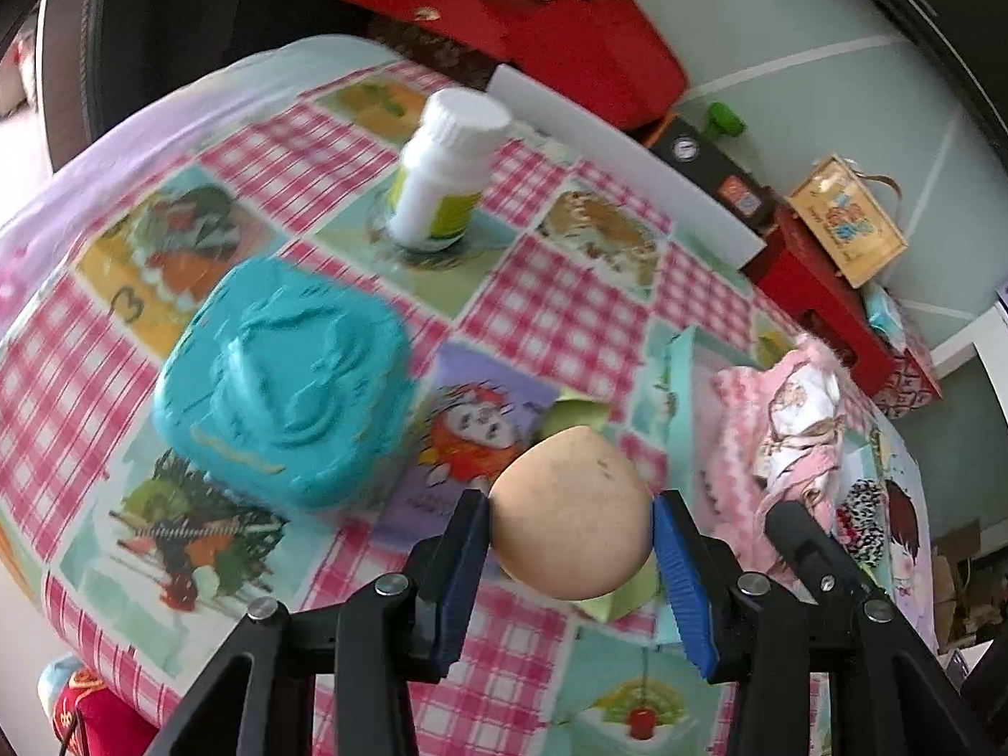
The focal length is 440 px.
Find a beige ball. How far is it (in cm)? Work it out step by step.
Position in the image: (570, 503)
Opposite edges: (506, 572), (634, 470)
Size in pixels = √((634 − 506)² + (572 − 470)²) = 164 px
True size ≈ 4.6 cm
Depth = focal length × true size / size in pixels = 440 × 4.6 / 164 = 12.3 cm
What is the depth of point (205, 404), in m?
0.10
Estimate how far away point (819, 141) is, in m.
0.61
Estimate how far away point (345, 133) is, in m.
0.29
